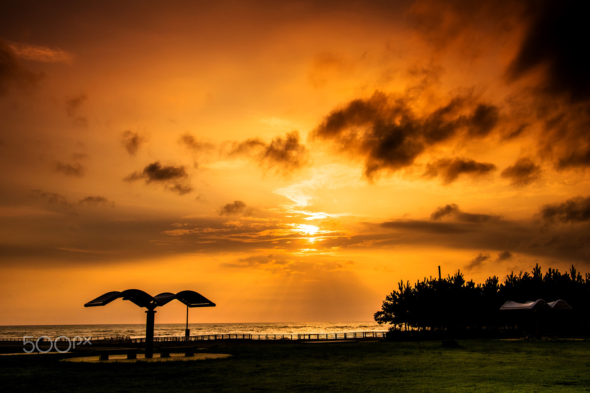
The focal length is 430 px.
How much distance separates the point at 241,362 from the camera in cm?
2370

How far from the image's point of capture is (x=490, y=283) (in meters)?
65.4

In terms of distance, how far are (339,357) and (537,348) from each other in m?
15.3

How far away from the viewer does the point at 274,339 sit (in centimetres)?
5122

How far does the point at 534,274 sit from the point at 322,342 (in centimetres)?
3919

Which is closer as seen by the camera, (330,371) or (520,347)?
(330,371)

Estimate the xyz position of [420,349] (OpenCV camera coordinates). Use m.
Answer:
(9.36, 11.42, 32.12)

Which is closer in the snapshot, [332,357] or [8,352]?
[332,357]

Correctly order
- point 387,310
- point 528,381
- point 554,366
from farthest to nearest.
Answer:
point 387,310, point 554,366, point 528,381

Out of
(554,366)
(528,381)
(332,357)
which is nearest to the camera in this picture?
(528,381)

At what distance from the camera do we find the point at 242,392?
13984 millimetres

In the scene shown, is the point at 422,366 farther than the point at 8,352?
No

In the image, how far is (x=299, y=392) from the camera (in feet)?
46.2

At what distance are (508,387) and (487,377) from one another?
251cm

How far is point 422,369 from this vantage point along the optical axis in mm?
19984

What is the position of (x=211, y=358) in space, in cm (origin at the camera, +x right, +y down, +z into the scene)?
(-499, 962, 2556)

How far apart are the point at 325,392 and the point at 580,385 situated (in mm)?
8694

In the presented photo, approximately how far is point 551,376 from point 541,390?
3782 millimetres

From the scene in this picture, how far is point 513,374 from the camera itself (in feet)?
57.5

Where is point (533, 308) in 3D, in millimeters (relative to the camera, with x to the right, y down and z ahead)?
(22236, 10388, 40031)

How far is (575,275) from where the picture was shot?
61.8m

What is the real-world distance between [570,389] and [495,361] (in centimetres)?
907

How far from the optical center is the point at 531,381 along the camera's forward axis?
51.4ft
